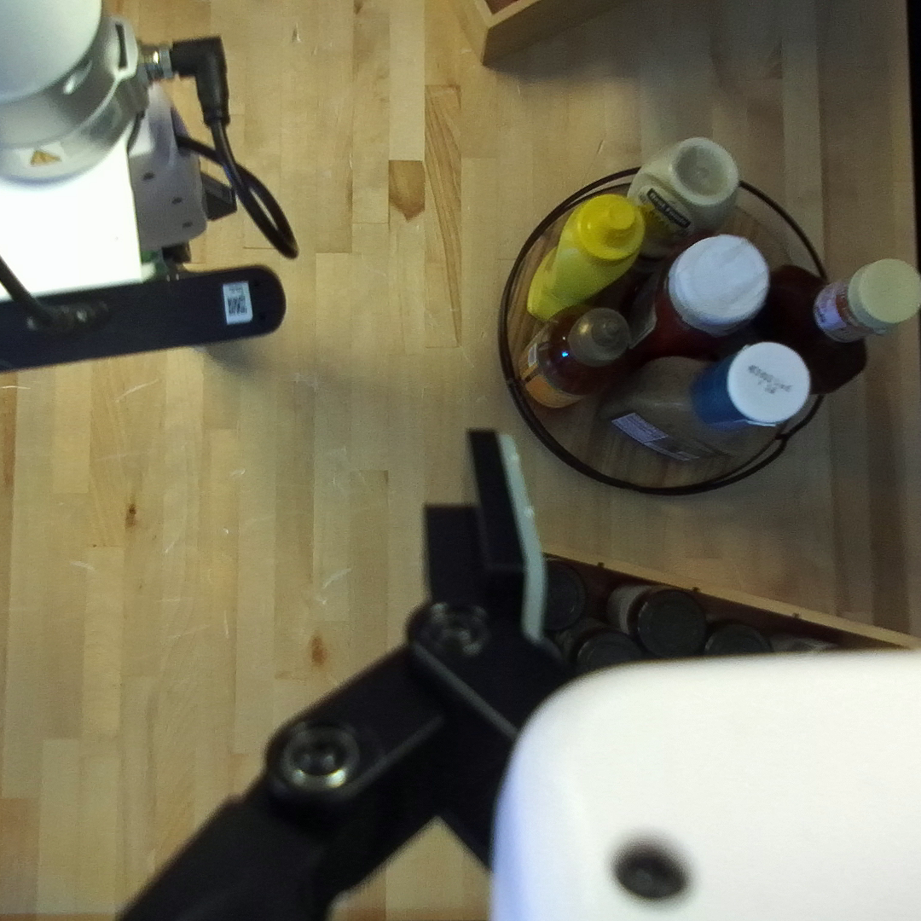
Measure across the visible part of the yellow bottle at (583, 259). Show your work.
True size ≈ 4.2 cm
Edge pixels: (557, 243), (615, 279)
Apparent size = √((615 - 557)² + (279 - 243)²) = 68 px
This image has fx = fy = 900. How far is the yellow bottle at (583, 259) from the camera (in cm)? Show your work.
Depth = focal length · true size / apparent size = 900 · 4.2 / 68 = 55.6 cm
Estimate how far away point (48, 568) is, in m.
0.672
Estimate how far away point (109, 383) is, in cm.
68.3
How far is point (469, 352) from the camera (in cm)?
68.7
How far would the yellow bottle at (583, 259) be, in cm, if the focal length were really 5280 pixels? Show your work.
Depth = focal length · true size / apparent size = 5280 · 4.2 / 68 = 326.1 cm
